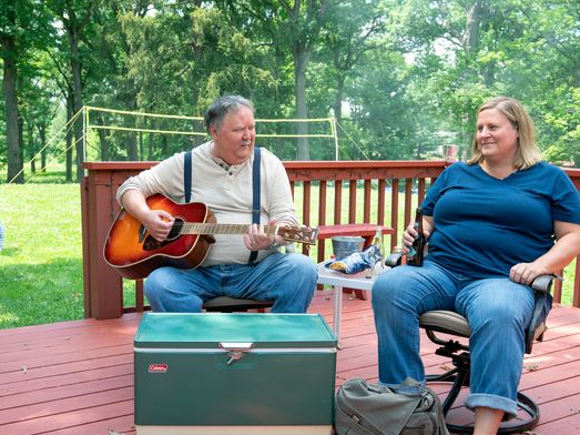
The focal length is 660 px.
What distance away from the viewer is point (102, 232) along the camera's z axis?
3.55 metres

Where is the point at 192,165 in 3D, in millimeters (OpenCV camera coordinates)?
(-411, -217, 2767)

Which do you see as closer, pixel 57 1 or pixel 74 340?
pixel 74 340

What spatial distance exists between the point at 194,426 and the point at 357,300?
7.76 feet

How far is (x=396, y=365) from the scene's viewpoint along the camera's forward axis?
7.51 feet

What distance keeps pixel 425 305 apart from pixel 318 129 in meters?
20.8

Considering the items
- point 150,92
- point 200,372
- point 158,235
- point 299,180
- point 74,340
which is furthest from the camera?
point 150,92

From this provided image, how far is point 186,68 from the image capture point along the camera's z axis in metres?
17.3

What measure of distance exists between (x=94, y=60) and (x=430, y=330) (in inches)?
741

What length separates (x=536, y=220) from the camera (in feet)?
7.87

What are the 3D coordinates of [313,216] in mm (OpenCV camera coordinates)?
(357, -7, 10285)

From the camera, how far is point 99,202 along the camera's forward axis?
352 cm

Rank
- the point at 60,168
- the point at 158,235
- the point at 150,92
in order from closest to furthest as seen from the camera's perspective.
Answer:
the point at 158,235 → the point at 150,92 → the point at 60,168

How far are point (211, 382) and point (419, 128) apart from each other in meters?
23.8

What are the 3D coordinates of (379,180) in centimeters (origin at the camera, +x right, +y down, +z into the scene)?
(59, -25, 445)

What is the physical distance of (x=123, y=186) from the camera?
2.81m

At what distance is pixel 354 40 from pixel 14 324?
69.2ft

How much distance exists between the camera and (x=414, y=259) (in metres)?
2.55

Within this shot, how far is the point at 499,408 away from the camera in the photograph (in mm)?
2010

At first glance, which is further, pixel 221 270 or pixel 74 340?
pixel 74 340

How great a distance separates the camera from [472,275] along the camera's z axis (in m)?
2.43

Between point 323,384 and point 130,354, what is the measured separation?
4.29 ft

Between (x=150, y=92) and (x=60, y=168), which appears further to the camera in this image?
(x=60, y=168)
